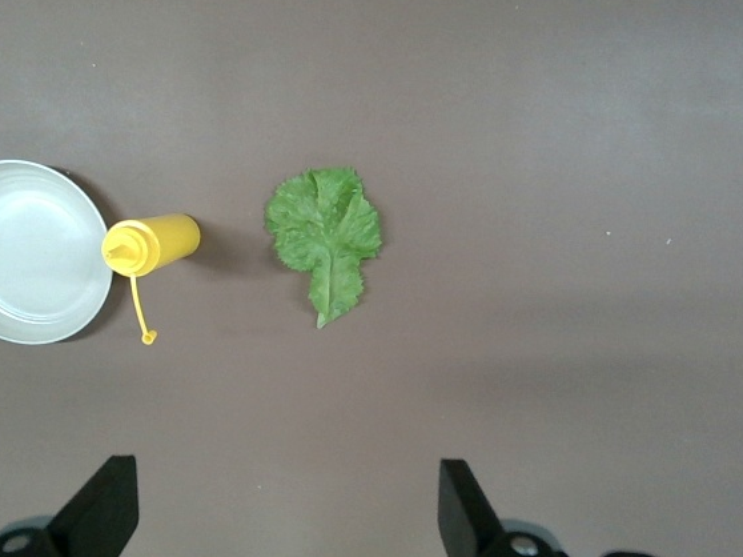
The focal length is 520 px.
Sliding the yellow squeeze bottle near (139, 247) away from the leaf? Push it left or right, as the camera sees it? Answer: Left.
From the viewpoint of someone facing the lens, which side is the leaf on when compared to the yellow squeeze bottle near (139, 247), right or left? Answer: Left.
